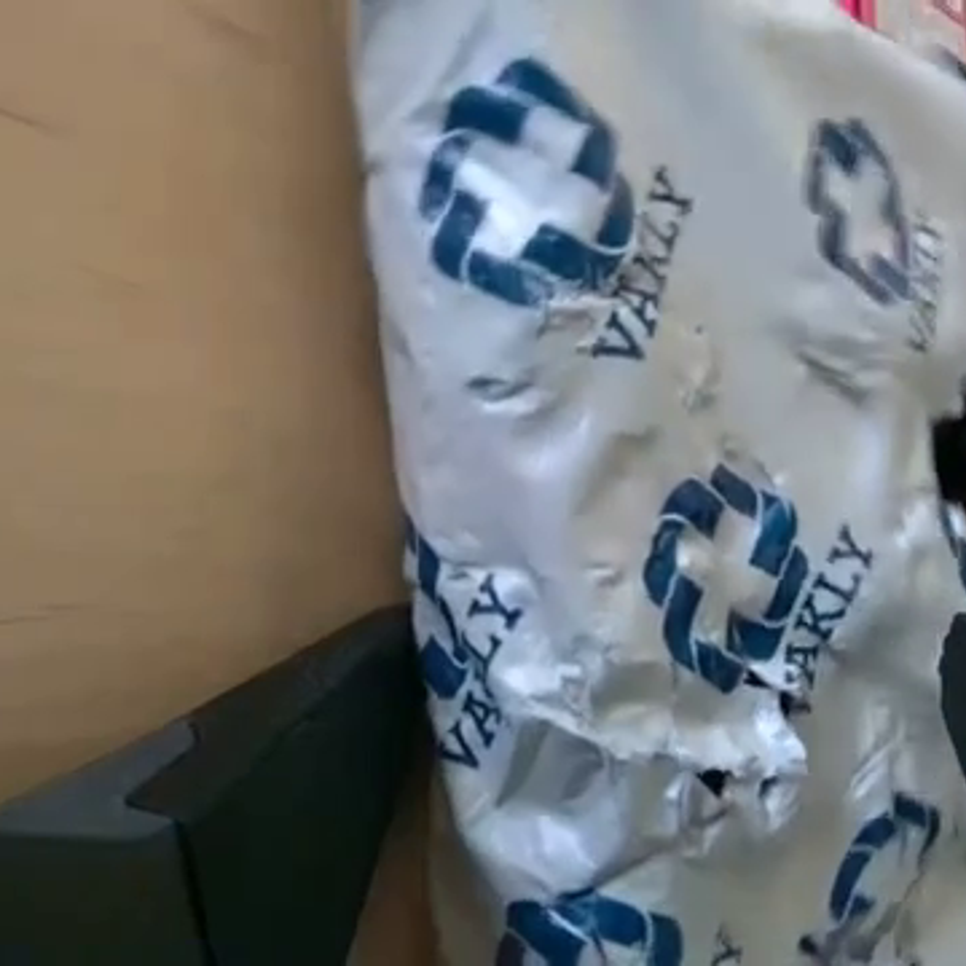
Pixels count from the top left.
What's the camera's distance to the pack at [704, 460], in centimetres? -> ~9.2cm.
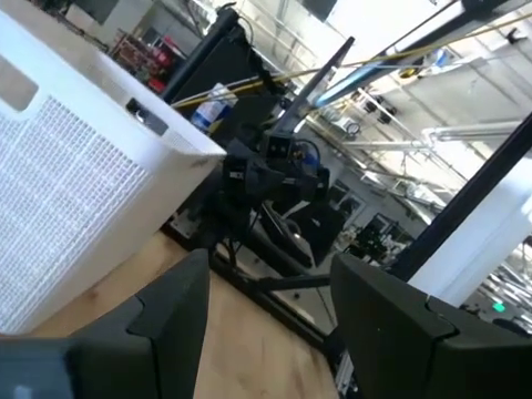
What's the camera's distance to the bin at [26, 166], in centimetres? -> ~27.4cm.
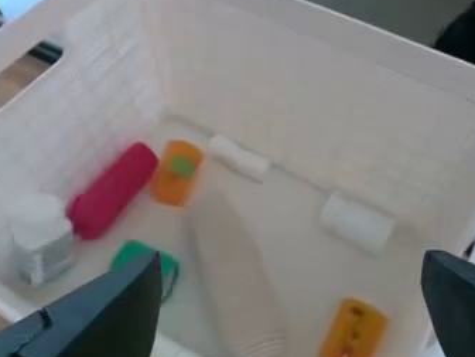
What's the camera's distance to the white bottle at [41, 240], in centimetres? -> ~41.2cm.
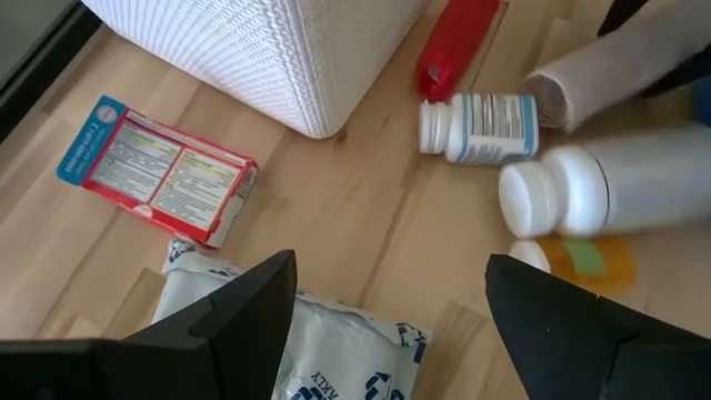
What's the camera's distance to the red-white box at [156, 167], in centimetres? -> ~29.1cm.
